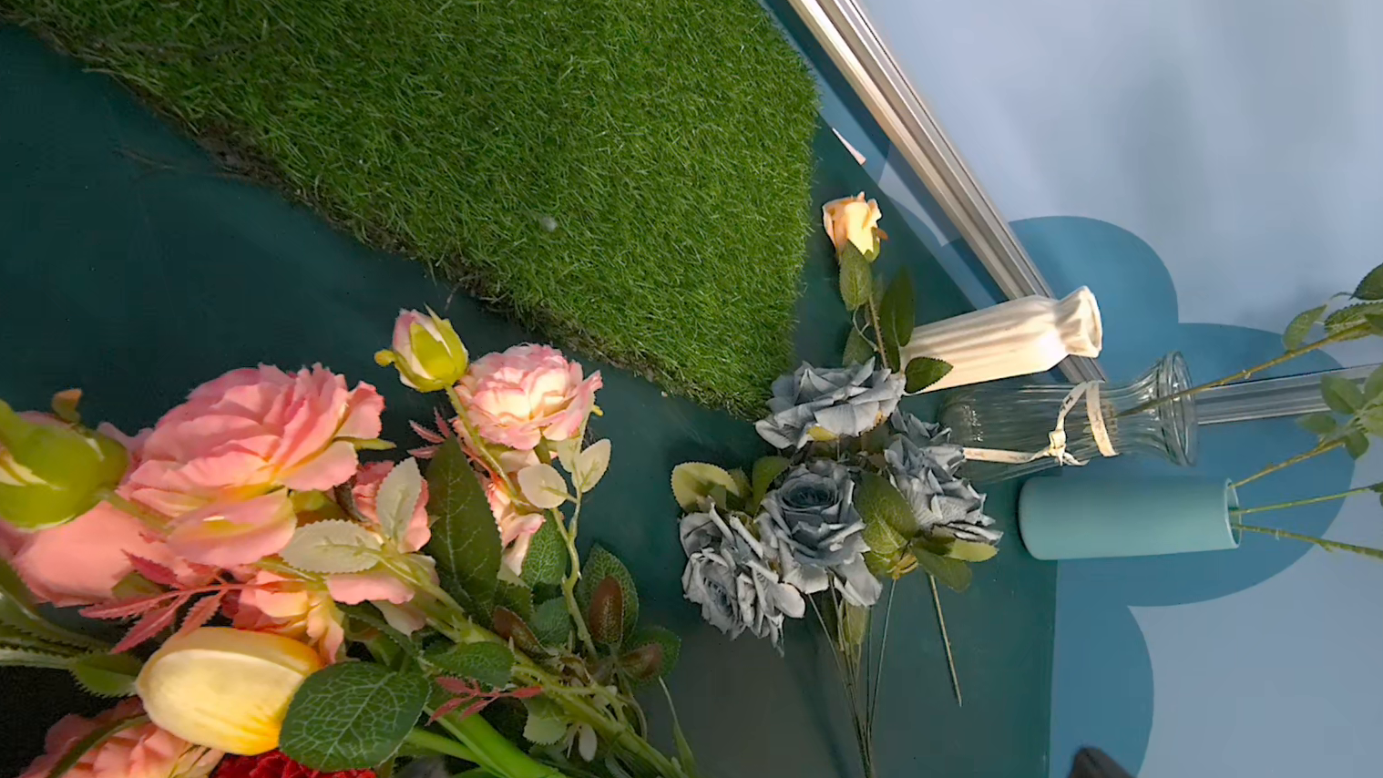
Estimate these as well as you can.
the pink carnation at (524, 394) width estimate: 2.1 in
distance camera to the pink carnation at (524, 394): 10.3 in
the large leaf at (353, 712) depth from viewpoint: 7.7 in
